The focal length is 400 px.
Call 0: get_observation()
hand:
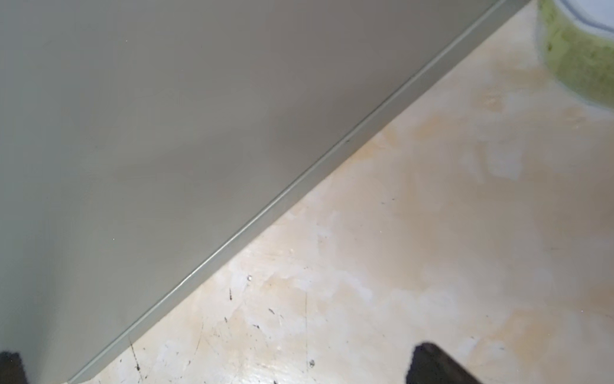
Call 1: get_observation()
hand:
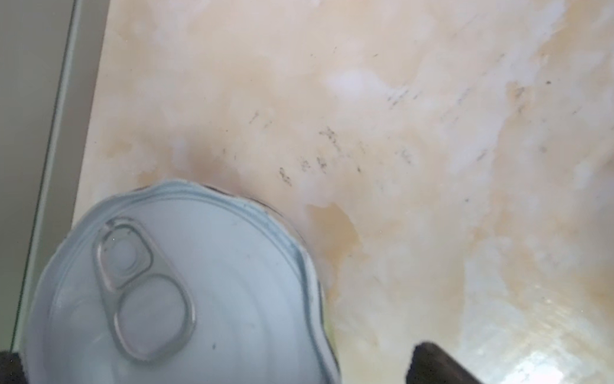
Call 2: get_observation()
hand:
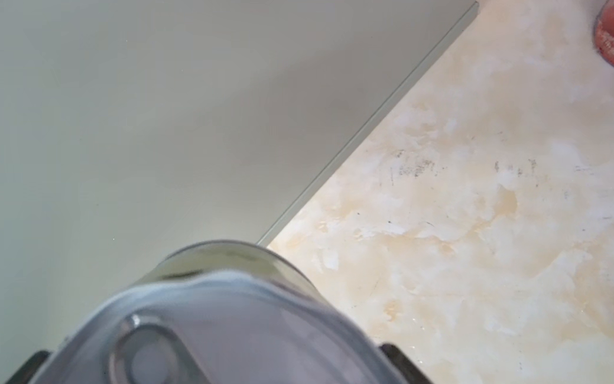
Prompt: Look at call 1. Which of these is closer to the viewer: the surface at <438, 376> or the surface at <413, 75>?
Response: the surface at <438, 376>

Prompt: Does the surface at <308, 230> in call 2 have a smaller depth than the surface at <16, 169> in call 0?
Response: no

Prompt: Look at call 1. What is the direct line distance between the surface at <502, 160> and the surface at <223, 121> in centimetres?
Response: about 10.0 cm

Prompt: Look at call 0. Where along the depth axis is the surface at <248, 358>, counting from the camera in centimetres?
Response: about 24.5 cm

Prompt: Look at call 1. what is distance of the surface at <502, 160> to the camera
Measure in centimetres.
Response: about 15.6 cm

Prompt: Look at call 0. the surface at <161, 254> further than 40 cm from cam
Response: no

